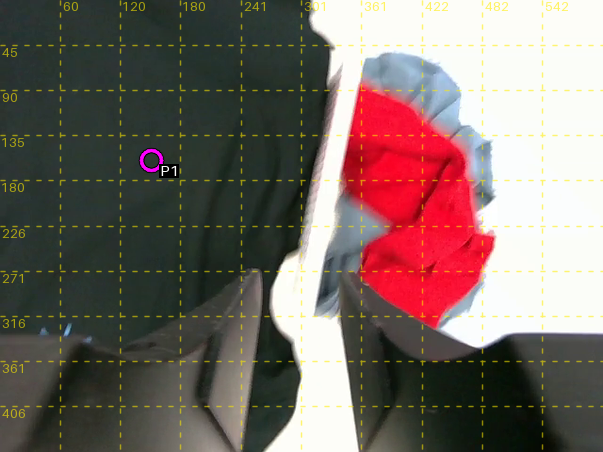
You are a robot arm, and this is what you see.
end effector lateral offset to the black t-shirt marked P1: 13 centimeters to the left
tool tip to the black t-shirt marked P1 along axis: 18 centimeters
